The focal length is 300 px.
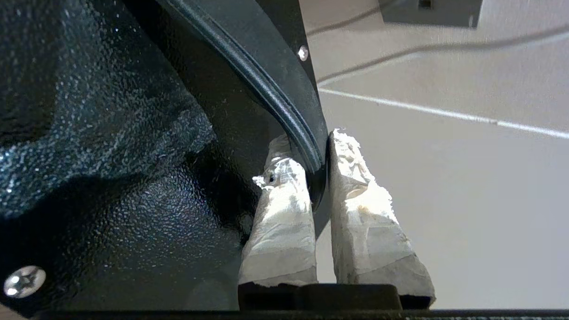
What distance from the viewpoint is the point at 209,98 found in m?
0.123

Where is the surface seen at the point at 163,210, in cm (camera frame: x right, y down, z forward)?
(-4.8, 2.0, 12.0)

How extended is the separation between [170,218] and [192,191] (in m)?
0.014

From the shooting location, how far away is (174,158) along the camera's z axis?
0.119 metres

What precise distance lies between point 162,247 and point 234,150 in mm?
51

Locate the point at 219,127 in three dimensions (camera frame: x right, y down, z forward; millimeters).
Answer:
(-28, -14, 130)

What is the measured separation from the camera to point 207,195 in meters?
0.135

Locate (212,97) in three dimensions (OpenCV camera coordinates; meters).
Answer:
(-0.030, -0.026, 0.124)

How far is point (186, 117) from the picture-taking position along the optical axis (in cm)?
11.7

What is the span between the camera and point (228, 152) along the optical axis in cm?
13.8

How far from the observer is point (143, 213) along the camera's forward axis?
0.115 m

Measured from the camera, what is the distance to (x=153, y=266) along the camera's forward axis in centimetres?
12.2

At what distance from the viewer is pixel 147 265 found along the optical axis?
0.393ft

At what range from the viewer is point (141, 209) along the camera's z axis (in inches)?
4.47
